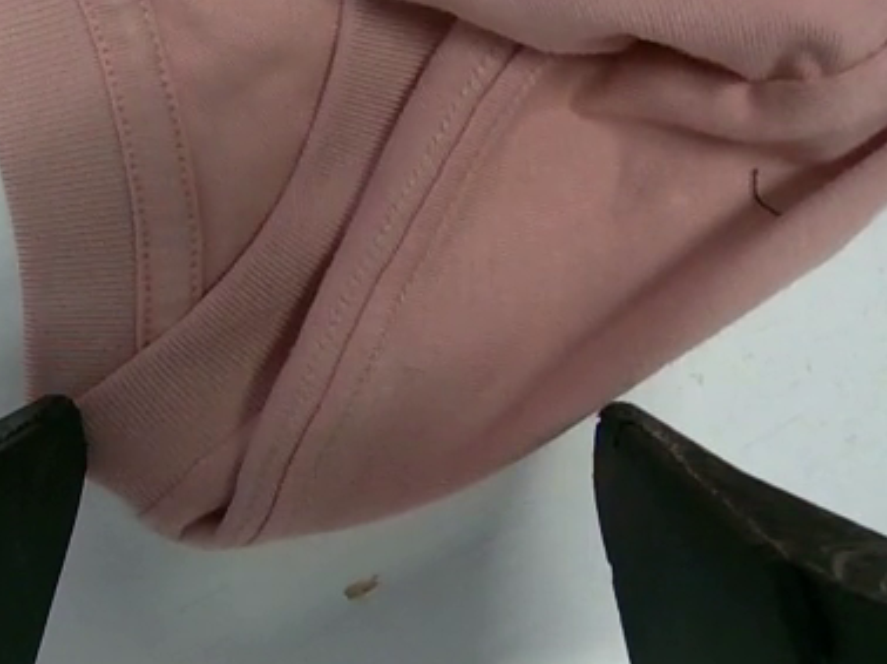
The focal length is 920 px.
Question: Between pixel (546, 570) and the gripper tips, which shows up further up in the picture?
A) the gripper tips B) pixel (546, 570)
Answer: A

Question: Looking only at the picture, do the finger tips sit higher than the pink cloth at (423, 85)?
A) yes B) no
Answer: B

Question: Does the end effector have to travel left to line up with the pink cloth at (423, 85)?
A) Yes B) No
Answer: B

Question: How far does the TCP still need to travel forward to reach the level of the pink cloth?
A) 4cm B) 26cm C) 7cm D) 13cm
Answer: A

